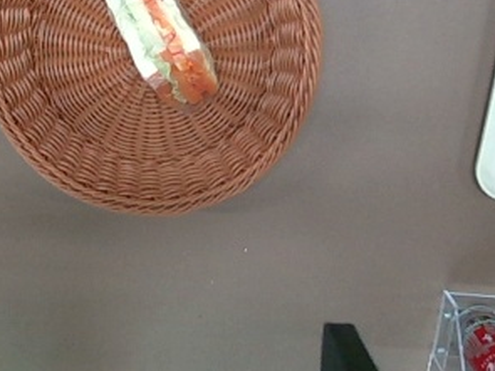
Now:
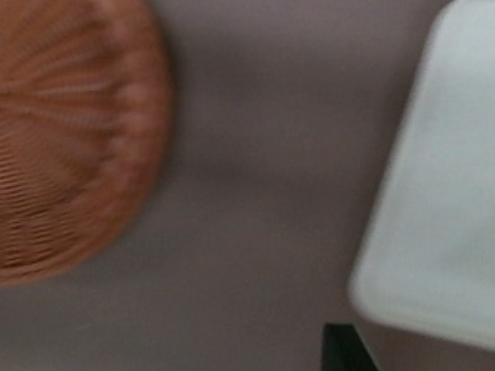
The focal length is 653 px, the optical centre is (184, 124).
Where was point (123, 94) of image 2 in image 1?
[280, 33]
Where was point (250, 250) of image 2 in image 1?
[386, 160]
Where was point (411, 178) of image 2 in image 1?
out of view
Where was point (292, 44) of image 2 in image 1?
out of view
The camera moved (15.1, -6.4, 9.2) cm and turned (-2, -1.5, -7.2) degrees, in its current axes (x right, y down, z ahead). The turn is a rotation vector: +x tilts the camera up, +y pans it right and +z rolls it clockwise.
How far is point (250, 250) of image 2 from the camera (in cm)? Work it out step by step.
Same point in image 1: (386, 160)
Lens distortion: small
With the camera's turn undone = (386, 160) rotated by (2, 1.5, 7.2) degrees = (400, 164)
Shift in x = 400 - 250 = 150 px
Pixels from centre = 400 - 184 = 216 px
Depth = (focal length * move right - pixels from centre * move ahead) / shift = (653 * 15.1 - 216 * 9.2) / 150 = (9860.3 - 1987.2) / 150 = 7873.1 / 150 = 52.5 cm
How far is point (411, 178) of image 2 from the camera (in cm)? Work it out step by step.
Same point in image 1: out of view, so can't triangulate
Depth by eye: about 48.7 cm
